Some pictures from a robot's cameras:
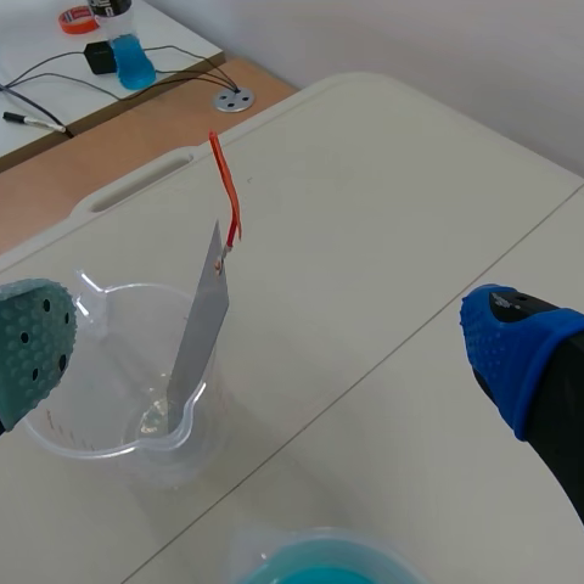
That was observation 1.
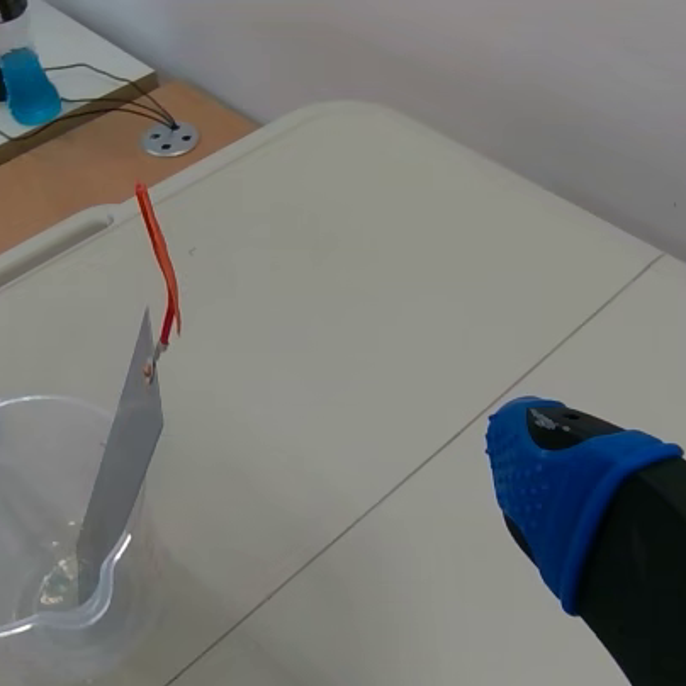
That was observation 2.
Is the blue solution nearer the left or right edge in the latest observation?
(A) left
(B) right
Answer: (A)
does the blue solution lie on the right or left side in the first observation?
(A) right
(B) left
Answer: (B)
